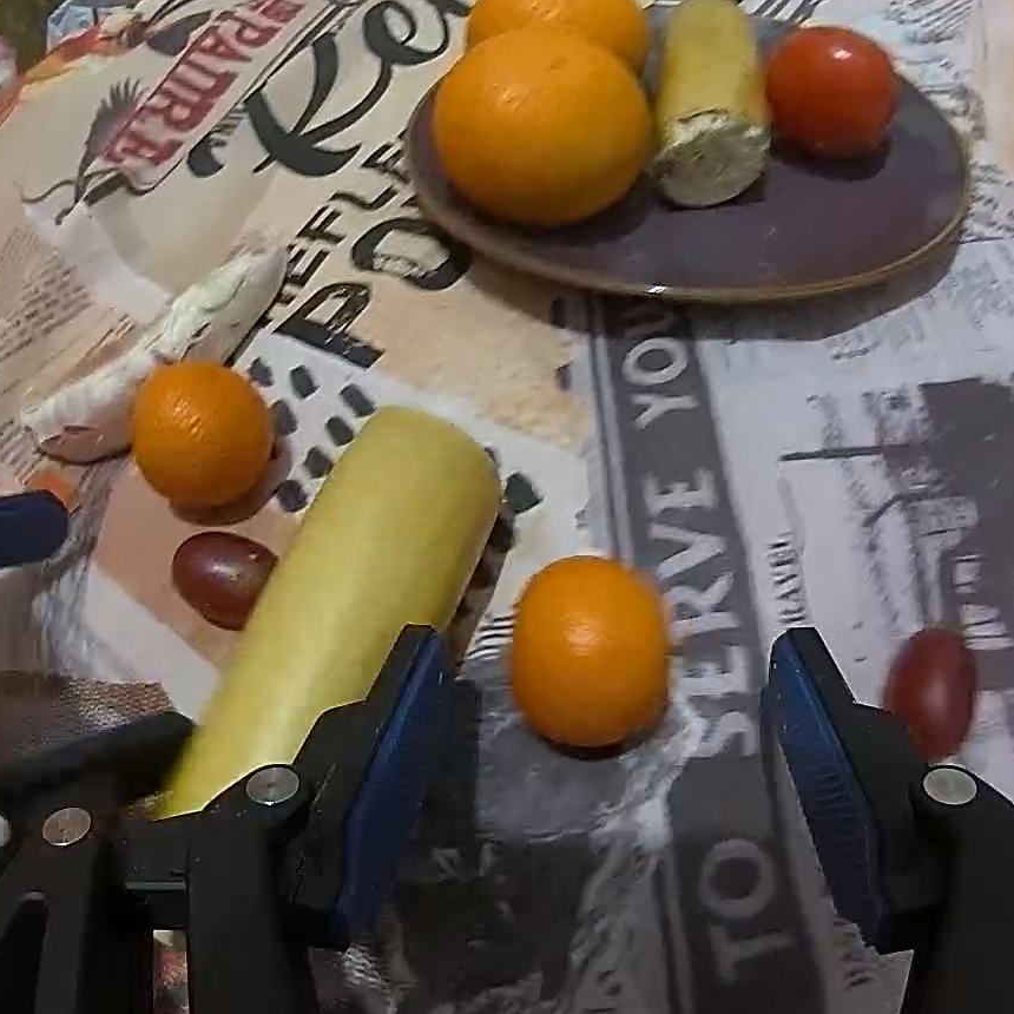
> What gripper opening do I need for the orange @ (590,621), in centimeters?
2.6 centimeters
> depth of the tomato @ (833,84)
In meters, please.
0.205 meters
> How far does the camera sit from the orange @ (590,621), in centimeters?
11.8 centimeters
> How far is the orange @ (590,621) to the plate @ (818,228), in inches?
6.0 inches
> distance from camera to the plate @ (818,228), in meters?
0.210 meters
